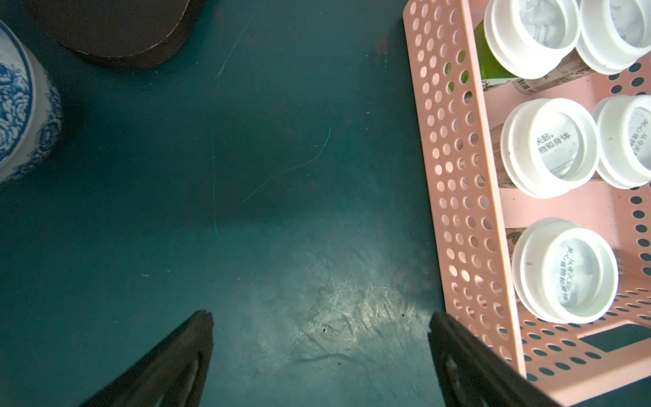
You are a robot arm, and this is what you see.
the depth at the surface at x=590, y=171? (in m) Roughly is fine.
about 0.17 meters

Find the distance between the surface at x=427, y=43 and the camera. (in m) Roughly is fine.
about 0.20 meters

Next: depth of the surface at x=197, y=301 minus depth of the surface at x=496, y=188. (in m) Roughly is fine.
about 0.04 meters

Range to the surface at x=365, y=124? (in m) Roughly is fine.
about 0.22 meters

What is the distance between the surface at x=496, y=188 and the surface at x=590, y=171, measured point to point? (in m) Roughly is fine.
about 0.08 meters

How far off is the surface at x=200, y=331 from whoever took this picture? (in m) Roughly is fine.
about 0.09 meters

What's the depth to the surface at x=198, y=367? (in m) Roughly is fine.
about 0.09 meters

